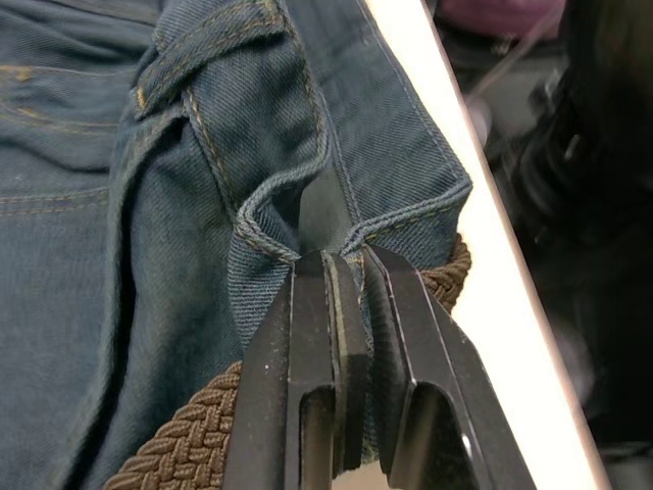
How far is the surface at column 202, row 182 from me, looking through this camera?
approx. 11.6 centimeters

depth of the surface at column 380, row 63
approx. 15.5 centimeters

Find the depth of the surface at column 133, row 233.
approx. 11.8 centimeters

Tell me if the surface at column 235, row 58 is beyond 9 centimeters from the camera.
yes

